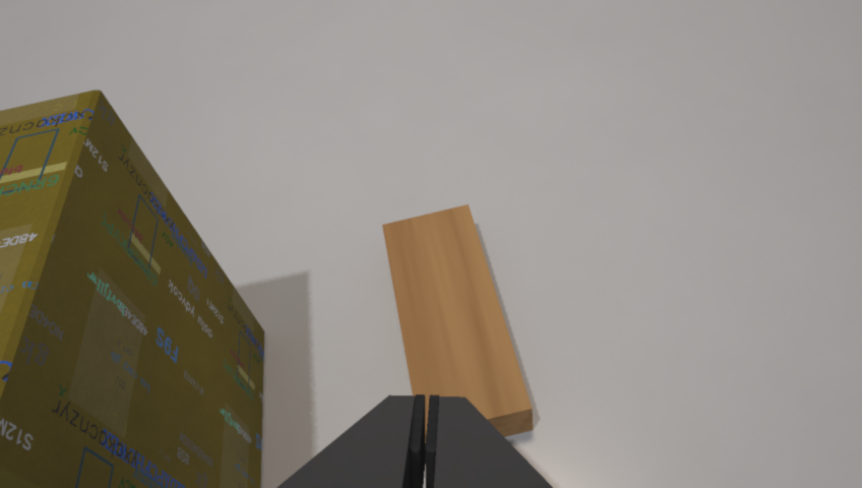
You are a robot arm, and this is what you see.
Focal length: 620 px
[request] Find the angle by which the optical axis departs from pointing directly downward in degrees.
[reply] 40 deg.
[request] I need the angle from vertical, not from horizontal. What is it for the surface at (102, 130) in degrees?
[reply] 0 deg.
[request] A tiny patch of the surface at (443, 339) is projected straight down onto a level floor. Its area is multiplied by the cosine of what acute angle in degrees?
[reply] 0 deg.
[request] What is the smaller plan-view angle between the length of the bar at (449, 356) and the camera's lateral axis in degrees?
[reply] 80 deg.
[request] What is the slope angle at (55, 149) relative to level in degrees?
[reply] 0 deg.
